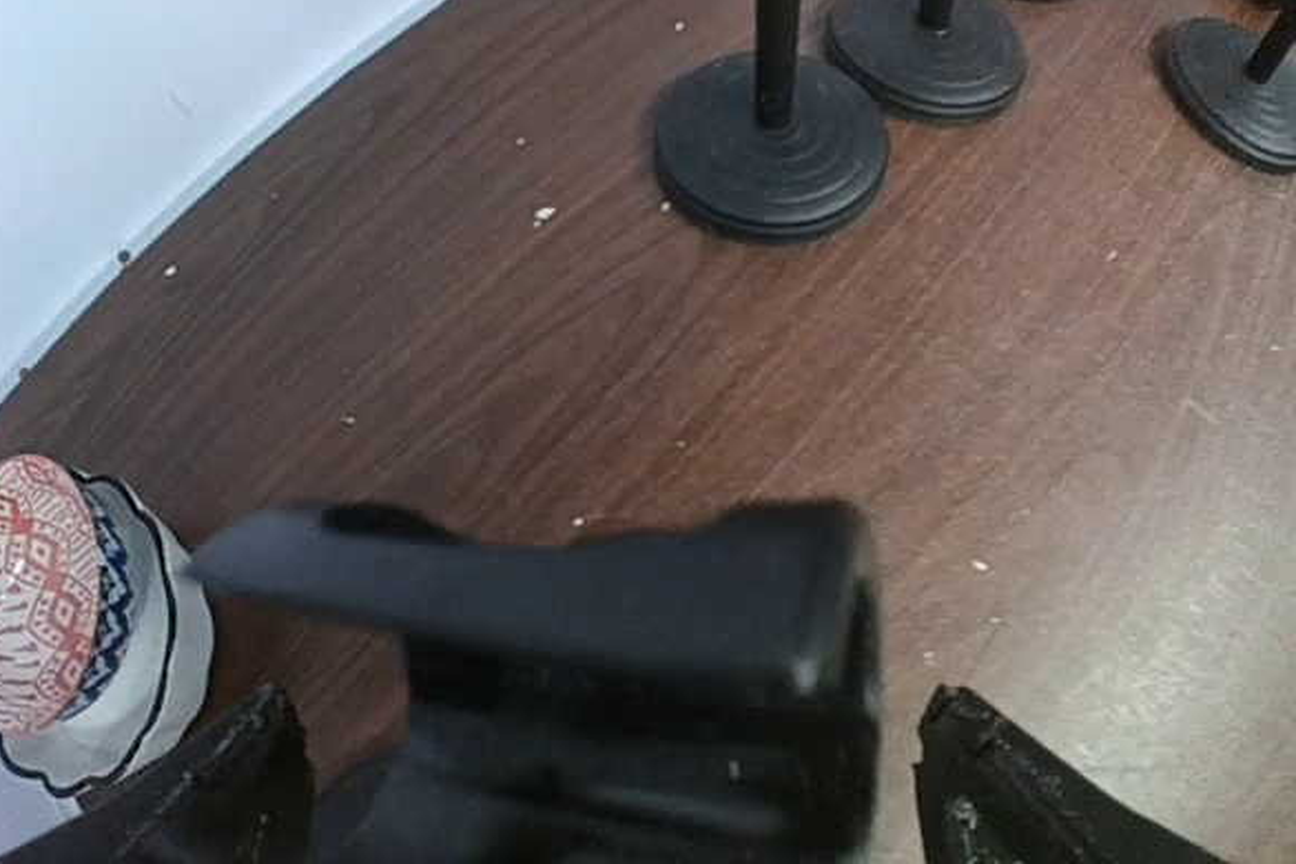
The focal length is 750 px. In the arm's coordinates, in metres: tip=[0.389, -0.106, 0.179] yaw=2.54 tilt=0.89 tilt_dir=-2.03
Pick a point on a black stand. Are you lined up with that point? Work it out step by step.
Black stand: pixel (787, 171)
Spot straight below the gripper: (692, 714)
Error right in the picture ≈ 0.048 m
Error up in the picture ≈ 0.214 m
Picture right, in the arm's axes = (cos(yaw), sin(yaw)) = (cos(2.54), sin(2.54)) = (-0.824, 0.566)
Picture up, in the arm's axes = (-sin(yaw), cos(yaw)) = (-0.566, -0.824)
Move = error right × picture right + error up × picture up = 0.048 × (-0.824, 0.566) + 0.214 × (-0.566, -0.824) = (-0.161, -0.149) m
New position = tip + move = (0.389, -0.106) + (-0.161, -0.149) = (0.228, -0.255) m
Distance to move = √((-0.161)² + (-0.149)²) = 0.219 m
Lined up (within 0.02 m)? 0.219 ≥ 0.02, so no
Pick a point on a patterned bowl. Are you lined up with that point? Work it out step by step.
Patterned bowl: pixel (34, 581)
Spot straight below the gripper: (692, 714)
Error right in the picture ≈ -0.296 m
Error up in the picture ≈ 0.026 m
Picture right, in the arm's axes = (cos(yaw), sin(yaw)) = (cos(2.54), sin(2.54)) = (-0.824, 0.566)
Picture up, in the arm's axes = (-sin(yaw), cos(yaw)) = (-0.566, -0.824)
Move = error right × picture right + error up × picture up = -0.296 × (-0.824, 0.566) + 0.026 × (-0.566, -0.824) = (0.229, -0.189) m
New position = tip + move = (0.389, -0.106) + (0.229, -0.189) = (0.618, -0.295) m
Distance to move = √(0.229² + (-0.189)²) = 0.297 m
Lined up (within 0.02 m)? 0.297 ≥ 0.02, so no
